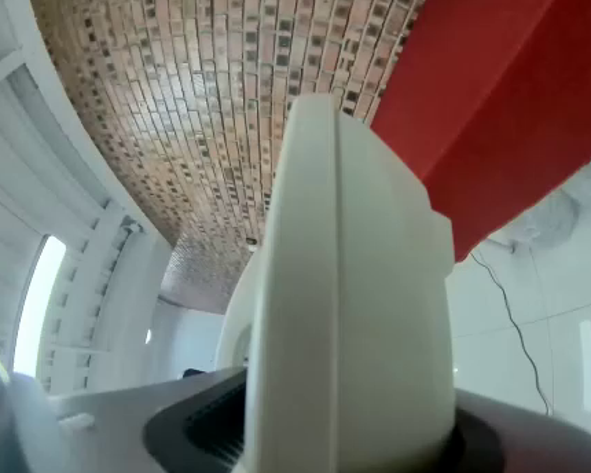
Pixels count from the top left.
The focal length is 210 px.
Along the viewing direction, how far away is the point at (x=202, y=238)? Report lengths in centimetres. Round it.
200 cm
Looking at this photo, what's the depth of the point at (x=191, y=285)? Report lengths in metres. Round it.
3.16 m
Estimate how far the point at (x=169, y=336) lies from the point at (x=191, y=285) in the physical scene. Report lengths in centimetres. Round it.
183 cm
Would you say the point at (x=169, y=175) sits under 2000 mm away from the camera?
Yep
